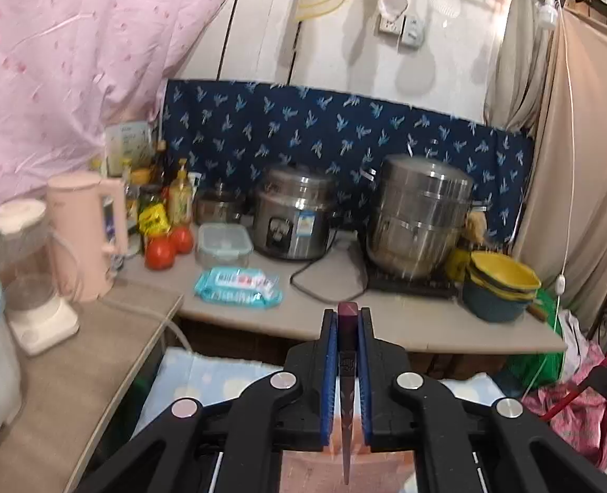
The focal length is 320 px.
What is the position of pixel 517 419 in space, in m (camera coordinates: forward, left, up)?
(0.050, -0.044, -0.038)

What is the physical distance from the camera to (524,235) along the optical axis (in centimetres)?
101.8

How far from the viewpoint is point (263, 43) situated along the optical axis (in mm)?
1057

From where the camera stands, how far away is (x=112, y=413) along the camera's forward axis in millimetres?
369

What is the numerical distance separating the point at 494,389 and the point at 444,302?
335 mm

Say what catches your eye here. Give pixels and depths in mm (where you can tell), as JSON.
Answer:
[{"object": "light blue dotted cloth", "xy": [199, 380], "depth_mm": 515}, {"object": "wipes pack", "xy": [238, 286], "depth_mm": 724}, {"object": "dark purple chopstick", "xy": [346, 418]}, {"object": "blender", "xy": [31, 275]}, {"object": "rice cooker", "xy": [293, 218], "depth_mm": 895}, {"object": "pink kettle", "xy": [83, 240], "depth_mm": 529}]

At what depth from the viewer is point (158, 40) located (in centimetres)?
79.7

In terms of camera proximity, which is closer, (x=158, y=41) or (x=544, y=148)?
(x=158, y=41)

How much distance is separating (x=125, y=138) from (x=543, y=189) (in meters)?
1.496

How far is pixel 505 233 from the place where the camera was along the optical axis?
103.6 cm

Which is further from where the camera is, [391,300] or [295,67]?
[295,67]

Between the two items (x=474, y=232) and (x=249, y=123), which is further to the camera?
(x=249, y=123)

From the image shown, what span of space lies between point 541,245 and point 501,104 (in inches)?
23.15

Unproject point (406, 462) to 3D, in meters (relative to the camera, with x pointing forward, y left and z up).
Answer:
(0.315, -0.114, -0.266)

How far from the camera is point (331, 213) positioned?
38.01 inches

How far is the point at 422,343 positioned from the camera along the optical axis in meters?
0.686

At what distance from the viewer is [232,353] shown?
32.53 inches

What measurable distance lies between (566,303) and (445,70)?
1163 mm
